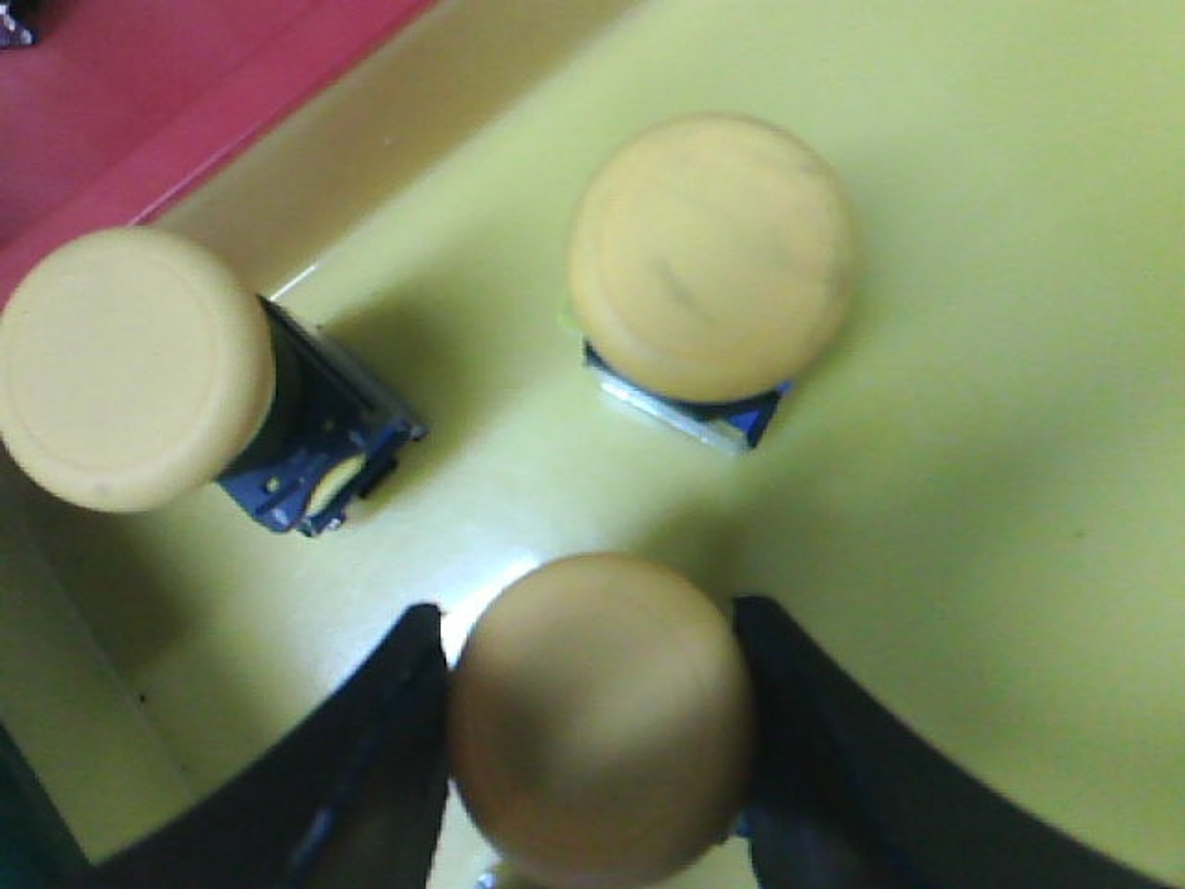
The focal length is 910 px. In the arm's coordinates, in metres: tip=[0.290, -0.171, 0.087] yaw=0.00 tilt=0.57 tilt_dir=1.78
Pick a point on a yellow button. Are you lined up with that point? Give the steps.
Yellow button: pixel (602, 719)
Where the gripper would land: (609, 673)
Offset right in the image ≈ 0.002 m
Offset up in the image ≈ -0.003 m
Image right, in the arm's axes = (cos(yaw), sin(yaw)) = (cos(0.00), sin(0.00)) = (1.000, 0.000)
Image up, in the arm's axes = (-sin(yaw), cos(yaw)) = (0.000, 1.000)
Move = offset right × image right + offset up × image up = 0.002 × (1.000, 0.000) + (-0.003) × (0.000, 1.000) = (0.002, -0.003) m
Target = tip + move = (0.290, -0.171) + (0.002, -0.003) = (0.292, -0.174) m
Distance to move = √(0.002² + (-0.003)²) = 0.004 m
Lined up (within 0.02 m)? 0.004 < 0.02, so yes
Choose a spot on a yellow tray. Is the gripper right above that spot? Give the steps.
Yellow tray: pixel (982, 482)
Where the gripper would land: (609, 673)
Offset right in the image ≈ 0.067 m
Offset up in the image ≈ 0.032 m
Image right, in the arm's axes = (cos(yaw), sin(yaw)) = (cos(0.00), sin(0.00)) = (1.000, 0.000)
Image up, in the arm's axes = (-sin(yaw), cos(yaw)) = (0.000, 1.000)
Move = offset right × image right + offset up × image up = 0.067 × (1.000, 0.000) + 0.032 × (0.000, 1.000) = (0.067, 0.032) m
Target = tip + move = (0.290, -0.171) + (0.067, 0.032) = (0.357, -0.139) m
Distance to move = √(0.067² + 0.032²) = 0.074 m
Lined up (within 0.02 m)? 0.074 ≥ 0.02, so no
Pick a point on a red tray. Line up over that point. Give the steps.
Red tray: pixel (169, 95)
Where the gripper would land: (609, 673)
Offset right in the image ≈ -0.106 m
Offset up in the image ≈ 0.126 m
Image right, in the arm's axes = (cos(yaw), sin(yaw)) = (cos(0.00), sin(0.00)) = (1.000, 0.000)
Image up, in the arm's axes = (-sin(yaw), cos(yaw)) = (0.000, 1.000)
Move = offset right × image right + offset up × image up = -0.106 × (1.000, 0.000) + 0.126 × (0.000, 1.000) = (-0.106, 0.126) m
Target = tip + move = (0.290, -0.171) + (-0.106, 0.126) = (0.184, -0.045) m
Distance to move = √((-0.106)² + 0.126²) = 0.165 m
Lined up already (within 0.02 m)? 0.165 ≥ 0.02, so no
